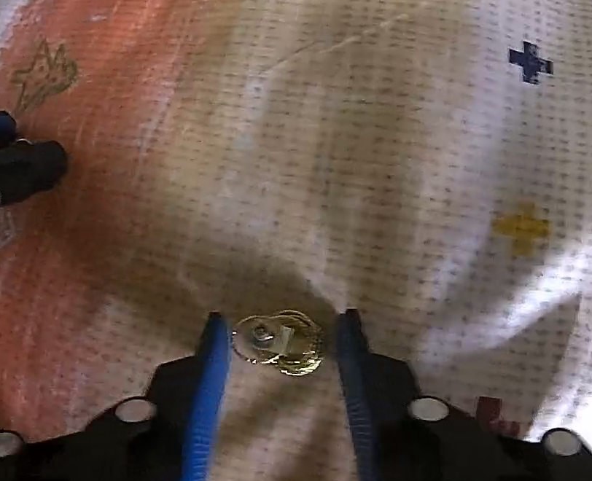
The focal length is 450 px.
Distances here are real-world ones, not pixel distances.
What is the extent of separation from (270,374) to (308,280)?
0.028 metres

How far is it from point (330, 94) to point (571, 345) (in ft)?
0.337

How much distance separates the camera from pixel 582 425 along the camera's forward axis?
0.099 metres

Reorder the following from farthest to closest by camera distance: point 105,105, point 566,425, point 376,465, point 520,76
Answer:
point 105,105, point 520,76, point 566,425, point 376,465

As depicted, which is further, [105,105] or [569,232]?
[105,105]

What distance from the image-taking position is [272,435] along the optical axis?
115 mm

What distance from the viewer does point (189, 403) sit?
0.265 feet

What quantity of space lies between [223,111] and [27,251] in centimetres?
8.6

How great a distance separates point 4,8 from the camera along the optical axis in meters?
0.173

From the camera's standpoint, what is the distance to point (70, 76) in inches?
6.09

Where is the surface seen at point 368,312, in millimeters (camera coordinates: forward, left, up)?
(118, -19, -19)

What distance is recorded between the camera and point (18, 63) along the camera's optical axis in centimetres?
16.1

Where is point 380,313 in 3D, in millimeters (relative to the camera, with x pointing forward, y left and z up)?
(117, -22, -19)

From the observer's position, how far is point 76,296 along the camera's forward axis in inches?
5.23

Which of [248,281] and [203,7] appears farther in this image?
[203,7]

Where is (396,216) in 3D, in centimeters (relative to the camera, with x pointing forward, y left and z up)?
(12.1, -2.8, 0.6)

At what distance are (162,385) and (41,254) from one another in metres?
0.084

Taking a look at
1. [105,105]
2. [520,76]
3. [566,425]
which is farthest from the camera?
[105,105]

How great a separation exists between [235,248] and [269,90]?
5.1cm

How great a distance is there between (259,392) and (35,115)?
13.6 cm

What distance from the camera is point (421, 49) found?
0.129 m

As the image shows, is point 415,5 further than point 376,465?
Yes

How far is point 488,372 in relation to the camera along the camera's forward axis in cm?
10.8
